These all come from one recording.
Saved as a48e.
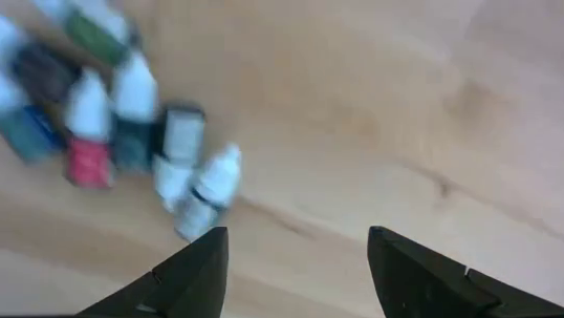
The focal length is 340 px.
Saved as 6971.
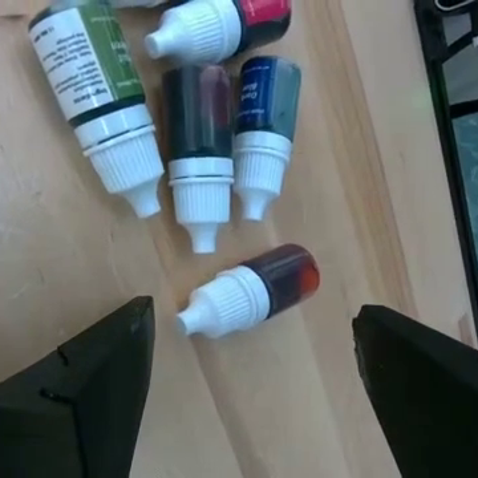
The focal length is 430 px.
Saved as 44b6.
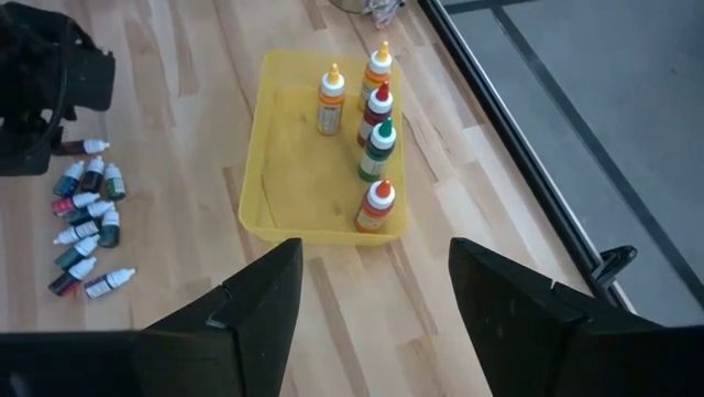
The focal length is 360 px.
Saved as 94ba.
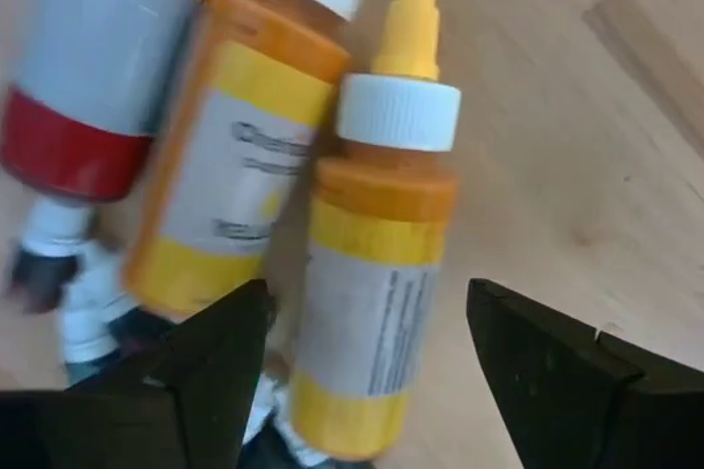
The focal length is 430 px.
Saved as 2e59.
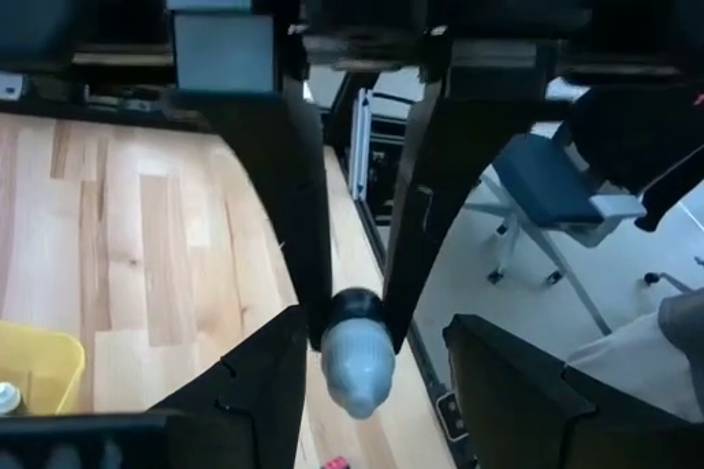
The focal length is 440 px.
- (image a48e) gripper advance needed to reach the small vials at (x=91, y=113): 4.6 centimeters.
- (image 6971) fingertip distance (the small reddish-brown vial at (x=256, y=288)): 1.2 centimeters.
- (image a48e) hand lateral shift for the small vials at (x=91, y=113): 8.6 centimeters left.
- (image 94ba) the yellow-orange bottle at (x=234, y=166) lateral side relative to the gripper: Left.
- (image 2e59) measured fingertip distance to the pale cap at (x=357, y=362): 1.5 centimeters.
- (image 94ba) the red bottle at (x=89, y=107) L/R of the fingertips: Left.
